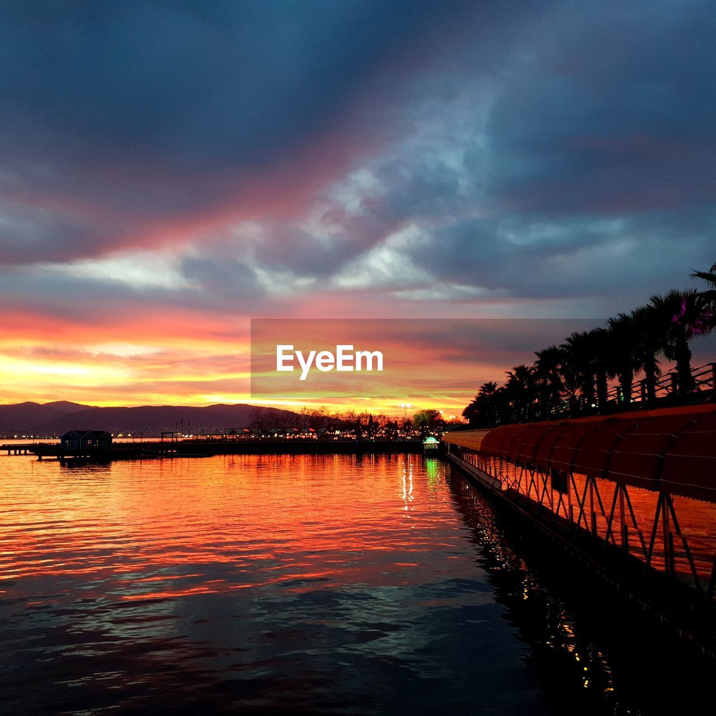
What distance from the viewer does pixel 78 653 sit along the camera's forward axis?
17531 millimetres

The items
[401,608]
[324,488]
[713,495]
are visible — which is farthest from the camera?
[324,488]

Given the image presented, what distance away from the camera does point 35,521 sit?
49.1m

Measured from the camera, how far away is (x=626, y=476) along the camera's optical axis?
1764 centimetres

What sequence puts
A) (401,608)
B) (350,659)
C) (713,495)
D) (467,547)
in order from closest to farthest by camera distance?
(713,495) → (350,659) → (401,608) → (467,547)

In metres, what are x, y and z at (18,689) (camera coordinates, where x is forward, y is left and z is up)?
(15.06, 7.39, -7.22)

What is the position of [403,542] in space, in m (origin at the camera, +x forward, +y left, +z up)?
(36.66, -2.42, -9.77)

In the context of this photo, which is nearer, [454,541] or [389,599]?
[389,599]

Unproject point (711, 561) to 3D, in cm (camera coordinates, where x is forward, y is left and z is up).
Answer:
(2847, -1456, -837)

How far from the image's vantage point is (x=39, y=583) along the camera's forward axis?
27.2m

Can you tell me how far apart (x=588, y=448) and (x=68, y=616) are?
17.2 meters

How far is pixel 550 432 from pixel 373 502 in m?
30.4

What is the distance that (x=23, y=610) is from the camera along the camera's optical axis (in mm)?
22734

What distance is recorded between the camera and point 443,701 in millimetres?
14156

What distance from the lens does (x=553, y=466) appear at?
25984 mm

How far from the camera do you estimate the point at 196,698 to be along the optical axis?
14398 millimetres

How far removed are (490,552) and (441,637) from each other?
49.6 ft

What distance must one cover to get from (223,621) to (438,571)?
1070cm

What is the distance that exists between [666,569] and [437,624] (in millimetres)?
6588

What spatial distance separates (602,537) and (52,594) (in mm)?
24931

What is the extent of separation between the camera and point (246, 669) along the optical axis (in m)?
16.2

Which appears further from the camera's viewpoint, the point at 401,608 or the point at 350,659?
the point at 401,608

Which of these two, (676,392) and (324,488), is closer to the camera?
(676,392)
